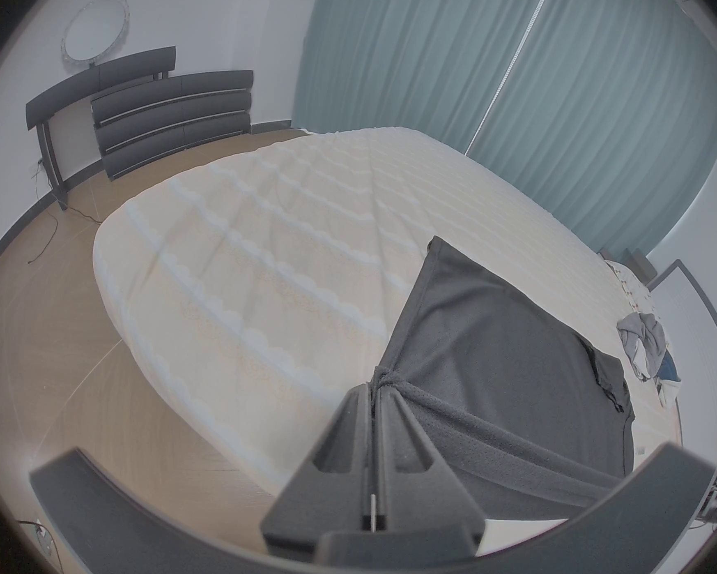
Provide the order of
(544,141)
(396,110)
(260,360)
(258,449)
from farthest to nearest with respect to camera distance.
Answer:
(396,110), (544,141), (260,360), (258,449)

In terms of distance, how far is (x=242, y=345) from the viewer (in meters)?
0.169

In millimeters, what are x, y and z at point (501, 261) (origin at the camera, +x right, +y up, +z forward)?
(280, 50, 365)

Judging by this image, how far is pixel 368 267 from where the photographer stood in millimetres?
256

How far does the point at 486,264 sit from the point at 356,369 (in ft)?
0.983

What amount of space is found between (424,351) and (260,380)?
15.1 cm

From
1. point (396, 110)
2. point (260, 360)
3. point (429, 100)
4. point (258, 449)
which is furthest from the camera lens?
point (396, 110)

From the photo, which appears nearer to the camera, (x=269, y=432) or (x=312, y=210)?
(x=269, y=432)

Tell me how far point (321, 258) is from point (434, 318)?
14.8 centimetres

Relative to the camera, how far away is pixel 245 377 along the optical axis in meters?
0.156

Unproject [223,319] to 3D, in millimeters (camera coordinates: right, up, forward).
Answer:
(-124, -30, 177)

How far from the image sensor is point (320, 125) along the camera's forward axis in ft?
5.603

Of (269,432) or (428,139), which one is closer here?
(269,432)

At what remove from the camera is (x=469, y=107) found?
3.432 ft

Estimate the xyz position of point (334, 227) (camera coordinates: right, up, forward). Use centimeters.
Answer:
(-3.4, 8.3, 29.3)

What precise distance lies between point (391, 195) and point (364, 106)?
1.633 metres

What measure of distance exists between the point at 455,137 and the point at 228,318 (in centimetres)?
171.2

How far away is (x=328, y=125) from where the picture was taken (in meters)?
1.669

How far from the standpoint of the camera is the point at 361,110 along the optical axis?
4.728 feet

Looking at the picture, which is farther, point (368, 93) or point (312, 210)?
point (368, 93)

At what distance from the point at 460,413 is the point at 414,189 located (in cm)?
44.4

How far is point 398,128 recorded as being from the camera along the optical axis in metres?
0.916

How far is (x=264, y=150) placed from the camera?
0.364m
